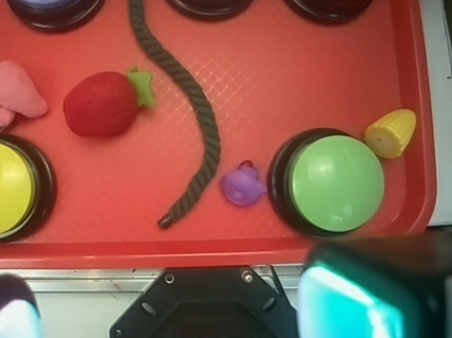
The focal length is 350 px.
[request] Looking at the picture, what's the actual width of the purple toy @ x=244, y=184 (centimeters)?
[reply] 3.0 cm
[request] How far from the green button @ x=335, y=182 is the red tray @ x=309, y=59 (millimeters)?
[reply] 110 mm
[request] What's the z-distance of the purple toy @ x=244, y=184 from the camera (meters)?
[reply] 0.260 m
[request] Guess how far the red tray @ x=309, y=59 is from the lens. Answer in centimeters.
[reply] 29.4 cm
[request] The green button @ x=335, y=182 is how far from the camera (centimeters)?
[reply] 25.6 cm
